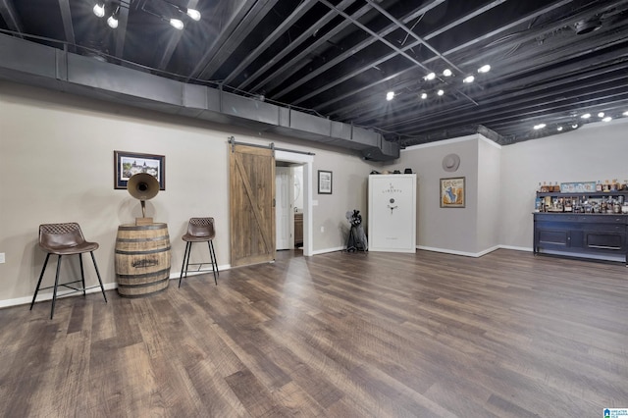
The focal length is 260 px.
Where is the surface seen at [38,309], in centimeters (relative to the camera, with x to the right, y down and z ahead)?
(-289, 106, 273)

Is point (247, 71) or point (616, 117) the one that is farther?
point (616, 117)

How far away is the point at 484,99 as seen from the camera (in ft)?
13.4

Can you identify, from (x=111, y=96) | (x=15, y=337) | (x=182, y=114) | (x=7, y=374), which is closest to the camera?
(x=7, y=374)

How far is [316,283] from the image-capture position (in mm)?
3613

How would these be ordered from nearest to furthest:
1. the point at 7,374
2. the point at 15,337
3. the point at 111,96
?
the point at 7,374, the point at 15,337, the point at 111,96

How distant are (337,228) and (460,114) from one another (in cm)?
330

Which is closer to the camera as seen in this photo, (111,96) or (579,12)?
(579,12)

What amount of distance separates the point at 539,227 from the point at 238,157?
6.21 metres

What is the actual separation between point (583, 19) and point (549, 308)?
107 inches

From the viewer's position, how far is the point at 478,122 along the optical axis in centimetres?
525

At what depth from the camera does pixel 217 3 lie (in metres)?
2.31

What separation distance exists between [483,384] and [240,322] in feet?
6.29

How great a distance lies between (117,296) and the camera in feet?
10.2

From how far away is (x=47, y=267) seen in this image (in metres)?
2.99

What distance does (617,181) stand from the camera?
16.1 feet

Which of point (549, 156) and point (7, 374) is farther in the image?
point (549, 156)

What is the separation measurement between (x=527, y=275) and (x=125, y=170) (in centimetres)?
596

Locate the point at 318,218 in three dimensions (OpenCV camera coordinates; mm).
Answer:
(96, 202, 5633)

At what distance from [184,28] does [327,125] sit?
264cm

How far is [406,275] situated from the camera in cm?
397

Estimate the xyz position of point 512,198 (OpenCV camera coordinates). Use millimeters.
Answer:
(4717, -245, 6176)

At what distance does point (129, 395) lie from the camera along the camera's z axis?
151cm
